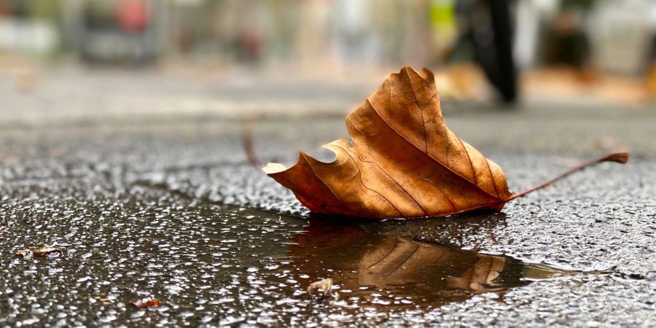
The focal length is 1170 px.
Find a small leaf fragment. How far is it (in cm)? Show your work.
Location: (39, 252)
Opposite edges: (15, 253), (63, 251)
Size in pixels = √((63 − 15)² + (253 − 251)²) = 48 px
Physical size ≈ 1.9 cm
Depth = focal length × physical size / size in pixels = 1170 × 1.9 / 48 = 46.3 cm
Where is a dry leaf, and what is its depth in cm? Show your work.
Location: (401, 160)
Opposite edges: (264, 169), (625, 157)
Size in pixels = √((625 − 264)² + (169 − 157)²) = 361 px
Physical size ≈ 16.4 cm
Depth = focal length × physical size / size in pixels = 1170 × 16.4 / 361 = 53.2 cm
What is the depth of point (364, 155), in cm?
53.0
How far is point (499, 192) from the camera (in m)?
0.55
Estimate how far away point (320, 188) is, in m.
0.53
